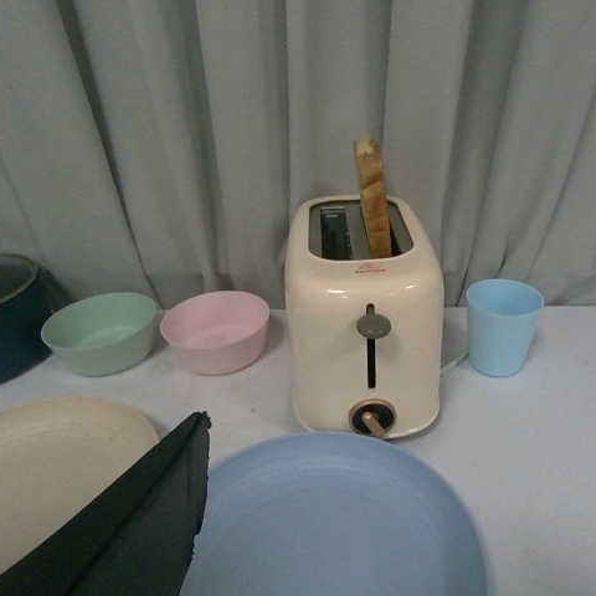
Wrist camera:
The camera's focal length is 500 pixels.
Prompt: If I poke the round beige-cream plate located at column 36, row 460 on its right side, will it slide toward the centre of the photo?
Response: No.

Prompt: Would the round beige-cream plate located at column 36, row 460 be cut away before the middle if you cropped the photo bit by bit from its right side?
Response: No.

